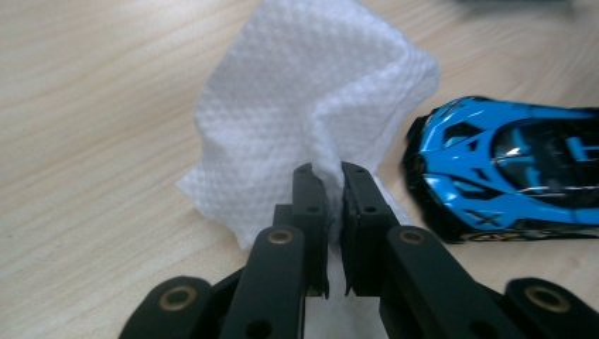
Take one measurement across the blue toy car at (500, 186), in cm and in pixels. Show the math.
Physical size ≈ 6.5 cm
Endpoints: (500, 102), (500, 239)
Size in the image = 239 − 102 = 137 px
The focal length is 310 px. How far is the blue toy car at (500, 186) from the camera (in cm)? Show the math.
Distance = focal length × physical size / size in the image = 310 × 6.5 / 137 = 14.7 cm
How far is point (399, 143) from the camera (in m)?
0.159
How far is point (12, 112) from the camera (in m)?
0.133
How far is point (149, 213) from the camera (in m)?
0.125
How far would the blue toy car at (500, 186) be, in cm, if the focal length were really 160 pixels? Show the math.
Distance = focal length × physical size / size in the image = 160 × 6.5 / 137 = 7.6 cm
